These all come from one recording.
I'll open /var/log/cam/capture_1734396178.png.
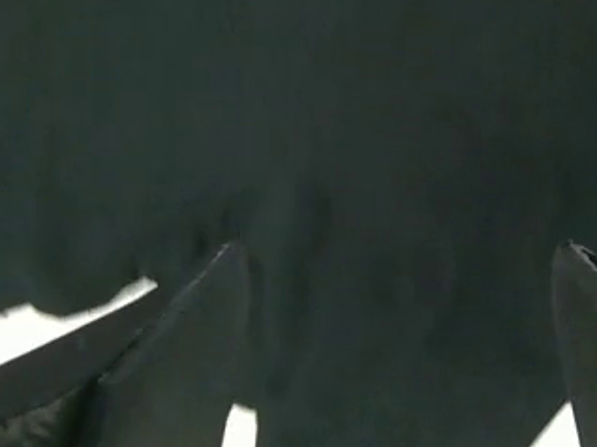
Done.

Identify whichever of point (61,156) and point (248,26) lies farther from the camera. point (61,156)
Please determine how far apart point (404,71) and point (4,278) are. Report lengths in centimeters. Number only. 21.1
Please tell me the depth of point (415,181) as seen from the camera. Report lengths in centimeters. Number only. 24.9
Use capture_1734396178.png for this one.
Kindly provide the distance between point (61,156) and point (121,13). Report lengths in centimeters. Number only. 6.7
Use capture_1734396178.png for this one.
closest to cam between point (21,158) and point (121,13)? point (121,13)
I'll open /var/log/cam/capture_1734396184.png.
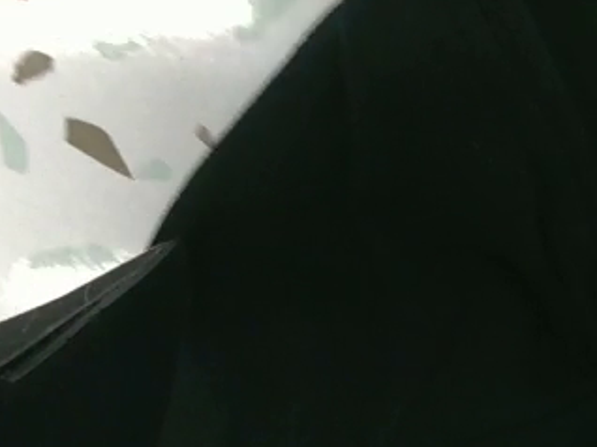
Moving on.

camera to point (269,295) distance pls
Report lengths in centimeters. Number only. 16.7
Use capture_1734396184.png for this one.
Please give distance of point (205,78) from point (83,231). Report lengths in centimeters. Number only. 4.9
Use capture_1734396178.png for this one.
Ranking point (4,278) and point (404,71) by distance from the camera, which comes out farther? point (4,278)
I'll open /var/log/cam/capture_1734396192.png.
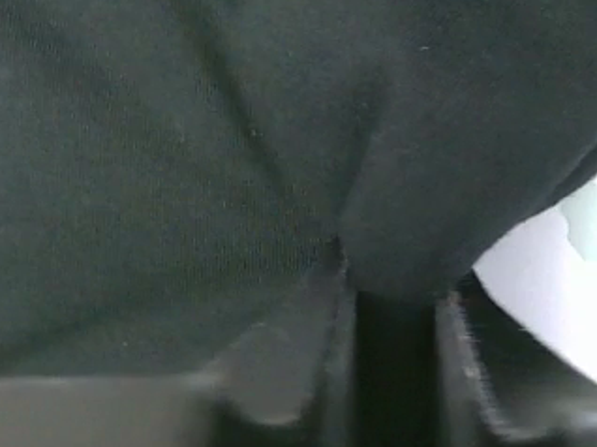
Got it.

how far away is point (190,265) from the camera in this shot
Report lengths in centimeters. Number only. 15.9
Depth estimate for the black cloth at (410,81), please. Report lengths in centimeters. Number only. 12.1
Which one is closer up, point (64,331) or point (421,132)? point (421,132)
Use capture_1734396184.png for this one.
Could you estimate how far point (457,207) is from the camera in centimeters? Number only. 14.9
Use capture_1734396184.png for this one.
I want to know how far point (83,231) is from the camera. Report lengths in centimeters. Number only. 18.2
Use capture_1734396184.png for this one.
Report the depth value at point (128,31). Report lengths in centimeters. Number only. 16.2
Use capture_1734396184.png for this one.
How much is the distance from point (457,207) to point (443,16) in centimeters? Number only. 3.9
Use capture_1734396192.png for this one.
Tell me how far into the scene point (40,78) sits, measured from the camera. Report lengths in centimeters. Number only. 15.8
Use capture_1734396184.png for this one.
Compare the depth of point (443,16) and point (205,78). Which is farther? point (205,78)
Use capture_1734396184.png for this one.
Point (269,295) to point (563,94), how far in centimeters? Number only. 7.6
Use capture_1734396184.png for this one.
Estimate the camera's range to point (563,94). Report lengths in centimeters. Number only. 13.7
